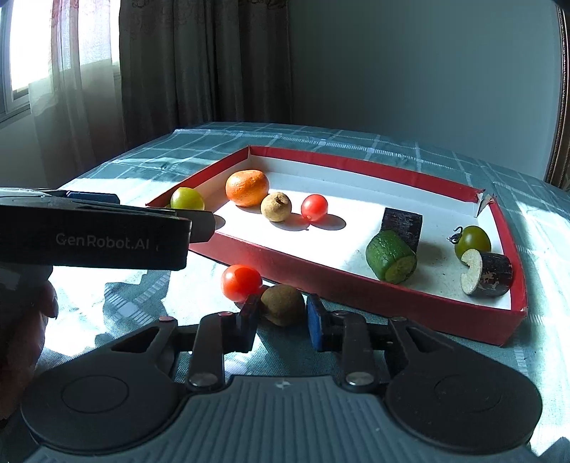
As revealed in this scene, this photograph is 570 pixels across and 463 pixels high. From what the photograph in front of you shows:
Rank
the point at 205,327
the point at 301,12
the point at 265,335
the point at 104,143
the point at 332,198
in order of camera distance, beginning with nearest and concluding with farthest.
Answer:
1. the point at 205,327
2. the point at 265,335
3. the point at 332,198
4. the point at 104,143
5. the point at 301,12

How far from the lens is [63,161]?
1.979 feet

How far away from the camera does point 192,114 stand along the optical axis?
33.23 inches

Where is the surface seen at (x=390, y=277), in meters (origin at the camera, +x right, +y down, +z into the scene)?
(0.075, 0.027, 0.174)

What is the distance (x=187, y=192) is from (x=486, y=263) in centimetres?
25.9

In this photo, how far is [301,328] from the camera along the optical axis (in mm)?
149

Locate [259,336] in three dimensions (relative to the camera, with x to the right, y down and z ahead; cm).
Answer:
(-1.4, 5.8, 14.8)

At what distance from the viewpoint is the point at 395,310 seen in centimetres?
14.8

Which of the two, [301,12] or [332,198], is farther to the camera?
[301,12]

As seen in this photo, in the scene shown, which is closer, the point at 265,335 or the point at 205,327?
the point at 205,327

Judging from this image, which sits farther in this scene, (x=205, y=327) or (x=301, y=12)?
(x=301, y=12)

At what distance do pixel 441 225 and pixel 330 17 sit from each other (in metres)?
1.165

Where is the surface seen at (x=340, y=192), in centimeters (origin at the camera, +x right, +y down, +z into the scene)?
(6.6, -5.2, 29.7)

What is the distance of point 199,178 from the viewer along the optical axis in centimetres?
27.9

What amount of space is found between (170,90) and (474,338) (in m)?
1.018

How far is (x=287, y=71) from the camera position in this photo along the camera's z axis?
1.136m

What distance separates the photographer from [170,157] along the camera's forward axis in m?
0.431

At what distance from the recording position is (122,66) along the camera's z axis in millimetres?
595

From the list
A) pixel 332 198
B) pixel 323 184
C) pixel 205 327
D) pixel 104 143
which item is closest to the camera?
pixel 205 327

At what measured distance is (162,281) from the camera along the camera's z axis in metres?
0.190

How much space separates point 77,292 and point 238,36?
42.06 inches

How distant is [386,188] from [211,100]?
2.862 ft

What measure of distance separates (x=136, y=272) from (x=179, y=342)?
0.142m
